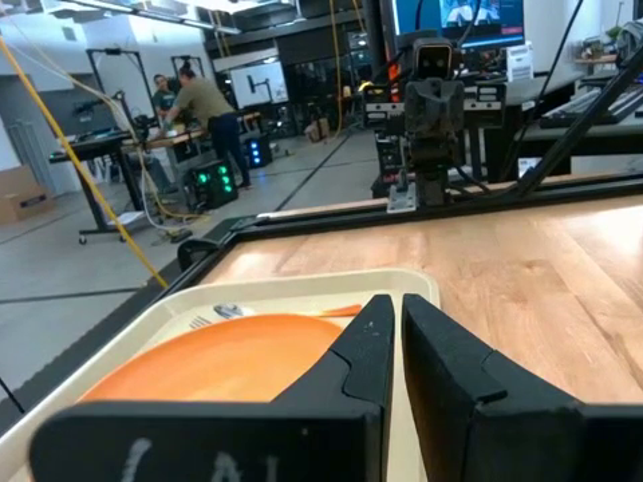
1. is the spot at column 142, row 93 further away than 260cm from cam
Yes
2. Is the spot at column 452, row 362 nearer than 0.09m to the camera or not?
Yes
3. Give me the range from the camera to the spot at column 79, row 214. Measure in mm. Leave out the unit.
5408
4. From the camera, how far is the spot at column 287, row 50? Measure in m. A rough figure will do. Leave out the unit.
5.29
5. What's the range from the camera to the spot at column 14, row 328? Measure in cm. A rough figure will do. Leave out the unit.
286
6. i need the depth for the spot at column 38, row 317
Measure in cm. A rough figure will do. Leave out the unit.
294
